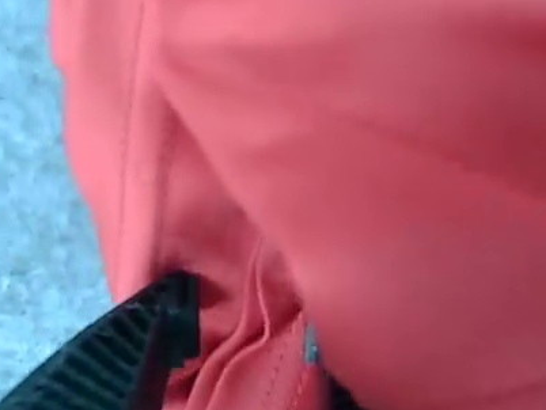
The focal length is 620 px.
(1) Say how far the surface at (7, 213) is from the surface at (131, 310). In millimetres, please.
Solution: 34 millimeters
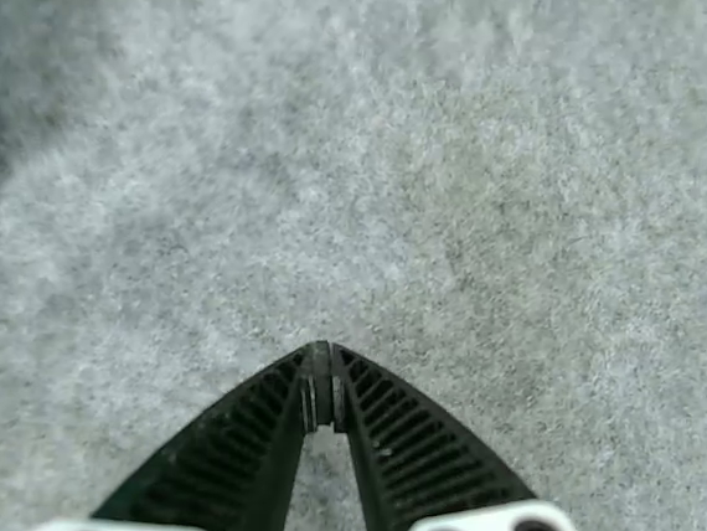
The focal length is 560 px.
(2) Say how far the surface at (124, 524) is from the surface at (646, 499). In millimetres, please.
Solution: 176 millimeters
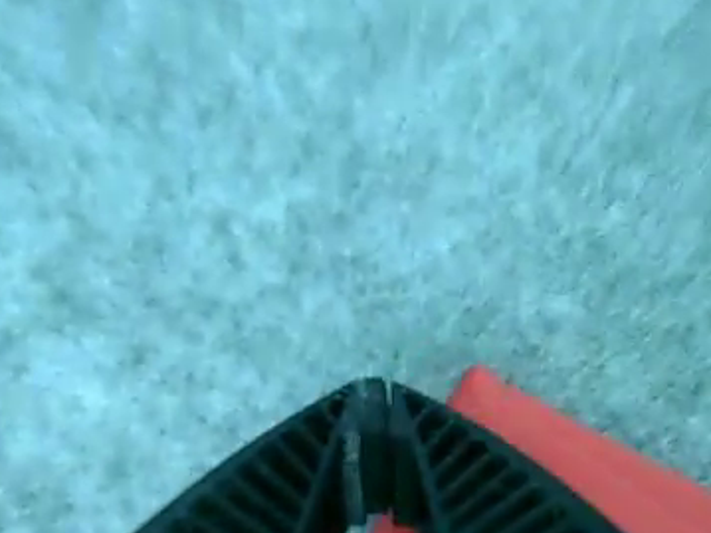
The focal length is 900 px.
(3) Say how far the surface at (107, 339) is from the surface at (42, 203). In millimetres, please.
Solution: 21 millimeters
